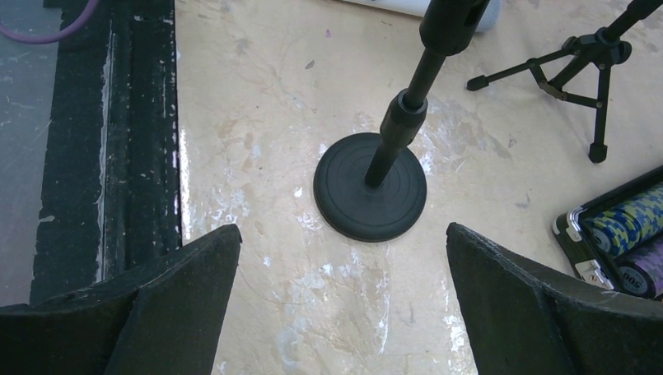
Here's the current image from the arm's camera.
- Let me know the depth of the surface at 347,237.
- approx. 33.2 centimetres
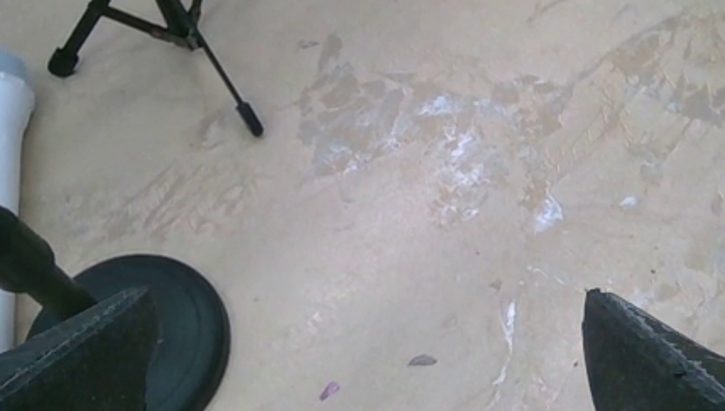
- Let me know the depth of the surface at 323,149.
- approx. 45.5 centimetres
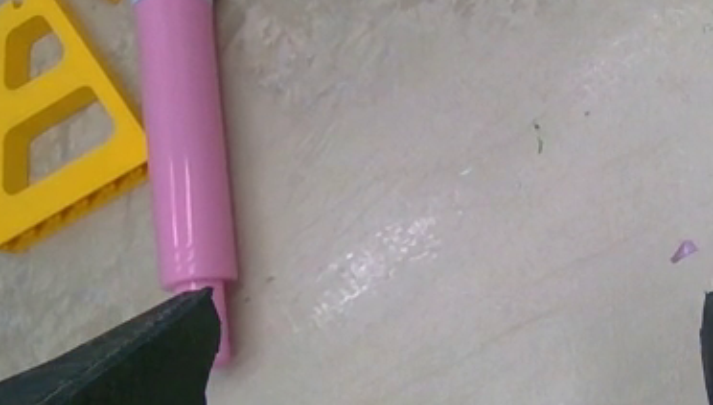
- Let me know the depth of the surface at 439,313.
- approx. 33.9 centimetres
